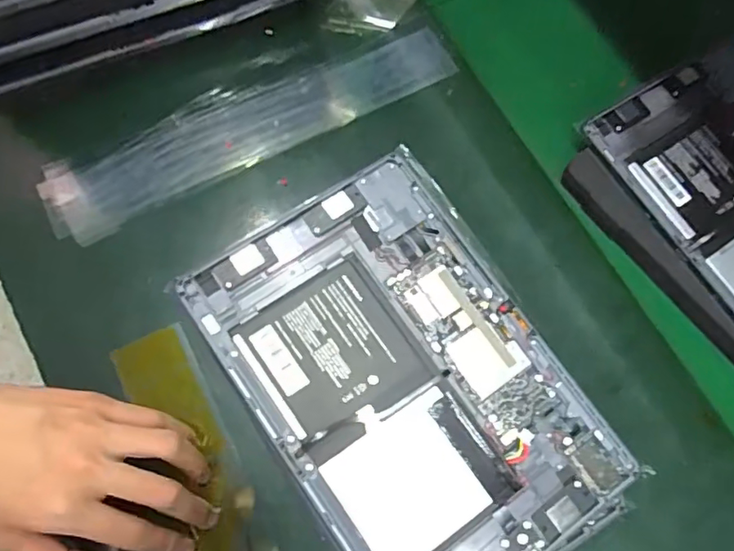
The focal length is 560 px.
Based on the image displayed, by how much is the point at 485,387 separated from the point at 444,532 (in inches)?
3.42

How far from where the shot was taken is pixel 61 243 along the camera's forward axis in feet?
1.435

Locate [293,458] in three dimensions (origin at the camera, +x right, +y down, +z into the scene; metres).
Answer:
(-0.041, 0.105, 0.318)

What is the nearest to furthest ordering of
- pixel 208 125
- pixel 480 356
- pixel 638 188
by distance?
pixel 480 356
pixel 638 188
pixel 208 125

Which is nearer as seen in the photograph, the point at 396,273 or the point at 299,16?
the point at 396,273

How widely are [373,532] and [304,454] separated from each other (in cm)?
5.9

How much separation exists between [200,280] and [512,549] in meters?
0.244

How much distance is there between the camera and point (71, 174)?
446 millimetres

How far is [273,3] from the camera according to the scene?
0.470 metres

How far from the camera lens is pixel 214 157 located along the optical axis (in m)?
0.456

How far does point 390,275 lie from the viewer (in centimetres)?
35.3

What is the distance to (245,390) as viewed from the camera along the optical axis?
32.8 cm

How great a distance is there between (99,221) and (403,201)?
23.2 cm

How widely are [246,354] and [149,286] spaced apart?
4.54 inches

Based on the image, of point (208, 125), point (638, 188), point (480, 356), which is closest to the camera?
point (480, 356)

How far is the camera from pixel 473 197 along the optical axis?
0.426 m

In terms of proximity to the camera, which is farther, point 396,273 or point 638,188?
point 638,188

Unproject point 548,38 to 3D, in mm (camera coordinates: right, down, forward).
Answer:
(162, -209, 492)

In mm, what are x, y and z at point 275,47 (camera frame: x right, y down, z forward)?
(-75, -190, 493)

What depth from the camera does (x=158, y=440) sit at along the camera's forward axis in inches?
12.81

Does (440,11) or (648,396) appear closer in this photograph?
(648,396)

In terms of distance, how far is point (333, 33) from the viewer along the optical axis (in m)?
0.475

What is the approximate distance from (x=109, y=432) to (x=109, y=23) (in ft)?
0.968
